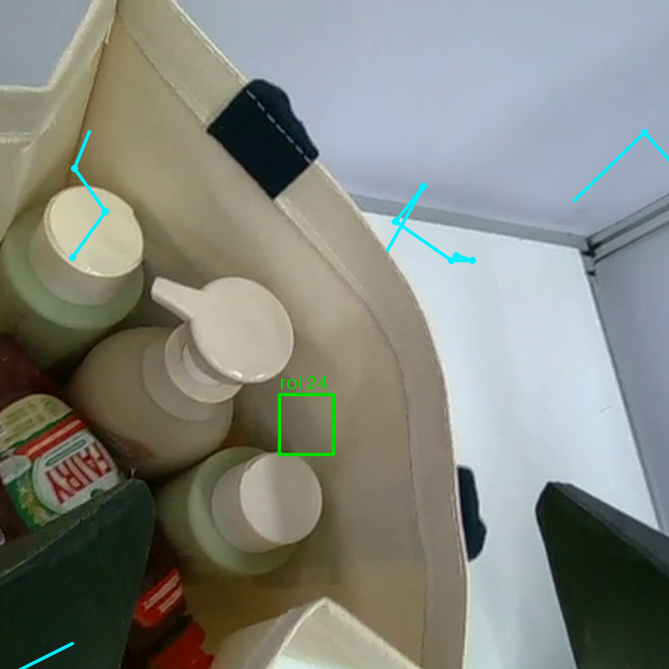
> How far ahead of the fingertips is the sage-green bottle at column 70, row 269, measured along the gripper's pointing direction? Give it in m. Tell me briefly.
0.161 m in the pointing direction.
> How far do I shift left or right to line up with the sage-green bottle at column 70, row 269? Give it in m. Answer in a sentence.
I'd say 0.130 m to the left.
